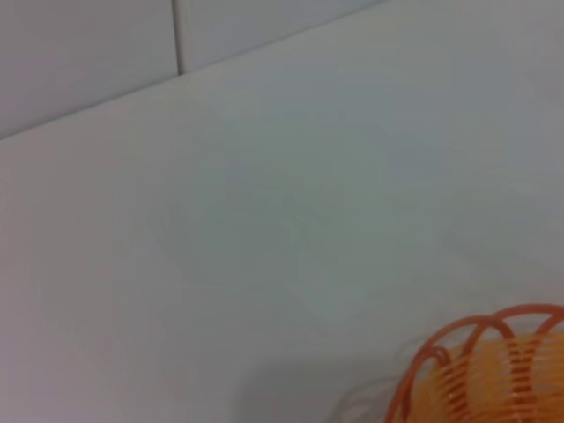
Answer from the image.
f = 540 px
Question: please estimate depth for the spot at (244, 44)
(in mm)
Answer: 419 mm.

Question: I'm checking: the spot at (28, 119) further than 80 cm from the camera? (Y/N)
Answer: N.

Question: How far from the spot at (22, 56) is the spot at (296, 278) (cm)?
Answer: 20.4 cm.

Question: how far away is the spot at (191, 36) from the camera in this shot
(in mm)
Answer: 381 mm.

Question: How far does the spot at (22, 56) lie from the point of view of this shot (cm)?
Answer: 31.4 cm.

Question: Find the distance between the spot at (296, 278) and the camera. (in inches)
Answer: 10.9 in.

